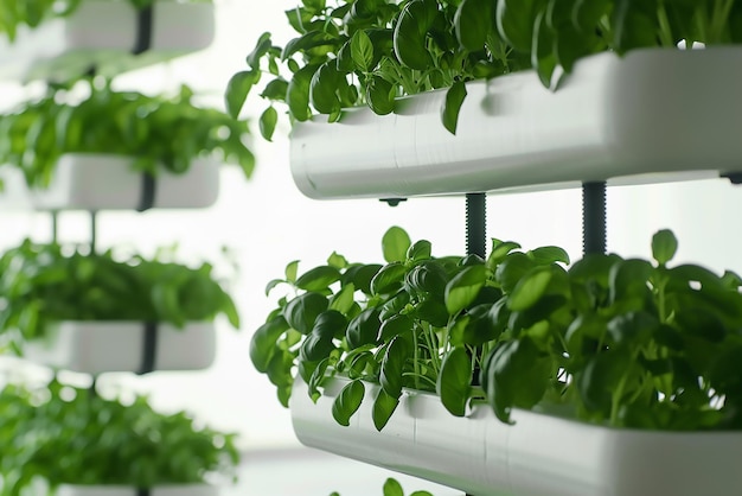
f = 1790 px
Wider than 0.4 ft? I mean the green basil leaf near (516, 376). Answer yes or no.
no
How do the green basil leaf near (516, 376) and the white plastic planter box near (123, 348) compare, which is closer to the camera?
green basil leaf
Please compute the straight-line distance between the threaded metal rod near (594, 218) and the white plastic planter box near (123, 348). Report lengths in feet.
3.9
